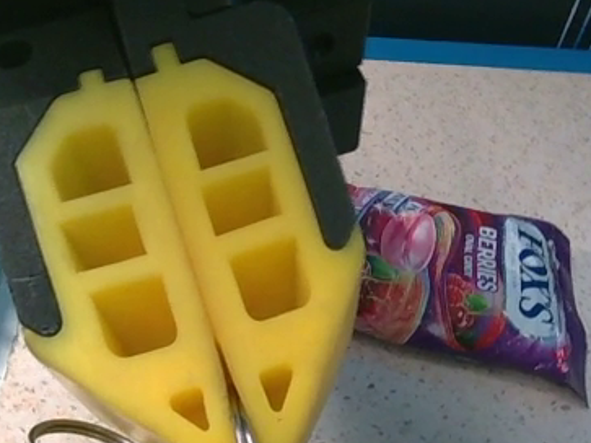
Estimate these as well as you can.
I want to know how far point <446, 307> is from the camera. Measure in centimeters.
~35.0 cm.
I want to know how far point <51, 119> is from the camera. Measure in centimeters.
~9.5 cm.
I want to know how far point <253, 54> is from the camera. Measure in centimeters.
~10.1 cm.
I want to know how far point <386, 57> is from the camera. Measure in centimeters.
~66.0 cm.
I want to know how far point <119, 197> is from the camera. Measure in centimeters.
~9.2 cm.
I want to know how far point <414, 100> is from the camera. Measure in centimeters.
~58.2 cm.
